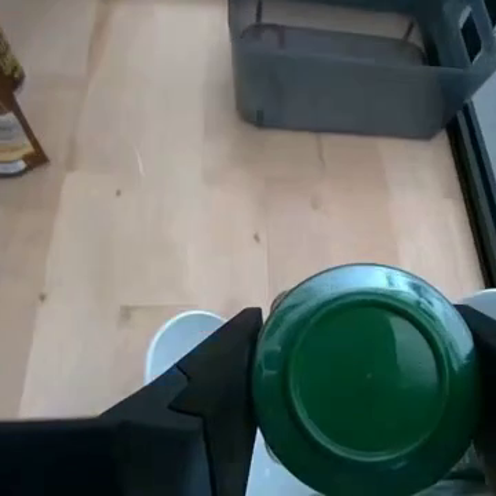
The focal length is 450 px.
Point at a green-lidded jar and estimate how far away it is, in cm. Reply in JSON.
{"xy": [365, 371], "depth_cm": 8.7}
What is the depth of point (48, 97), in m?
0.334
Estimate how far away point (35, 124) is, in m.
0.322
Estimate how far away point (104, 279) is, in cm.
28.4
